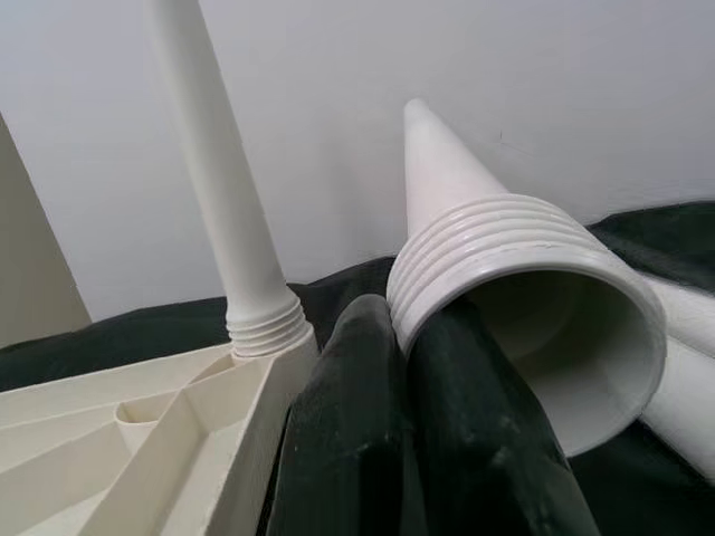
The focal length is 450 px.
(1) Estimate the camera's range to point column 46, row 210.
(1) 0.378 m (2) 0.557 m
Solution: (2)
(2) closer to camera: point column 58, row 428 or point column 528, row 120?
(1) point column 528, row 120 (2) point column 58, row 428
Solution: (2)
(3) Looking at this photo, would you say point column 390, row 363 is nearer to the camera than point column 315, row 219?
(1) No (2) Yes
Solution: (2)
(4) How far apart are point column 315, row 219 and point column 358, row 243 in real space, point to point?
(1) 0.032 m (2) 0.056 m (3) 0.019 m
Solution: (2)
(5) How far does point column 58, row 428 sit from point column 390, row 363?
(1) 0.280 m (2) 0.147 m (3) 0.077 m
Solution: (1)
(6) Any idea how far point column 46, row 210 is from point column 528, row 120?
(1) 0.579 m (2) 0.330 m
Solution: (1)
